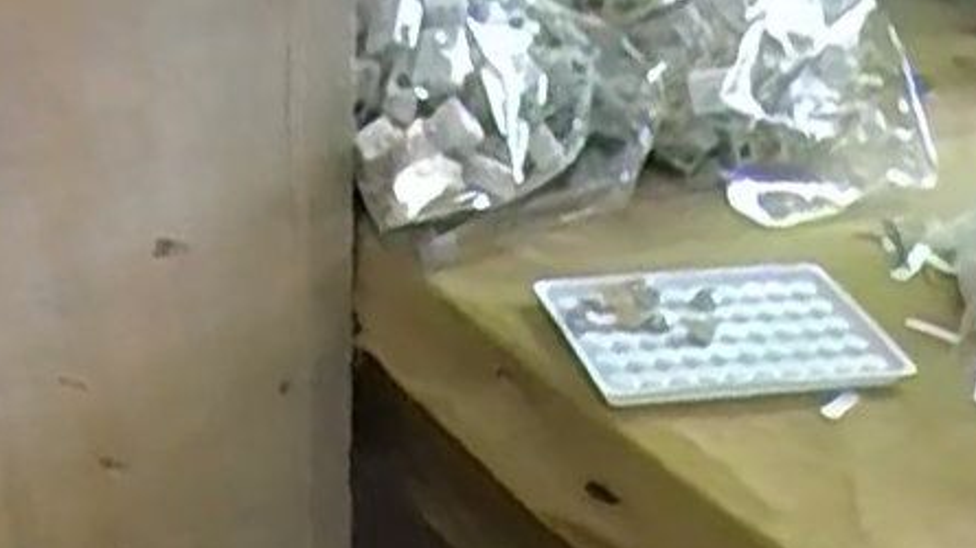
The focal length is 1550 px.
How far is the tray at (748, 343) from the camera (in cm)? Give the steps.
Endpoints: (533, 286), (916, 373)
True size ≈ 15.7 cm
Size in the image = sqrt((916 - 533)^2 + (373 - 286)^2) = 393 px
Distance = focal length * true size / size in the image = 1550 * 15.7 / 393 = 61.9 cm
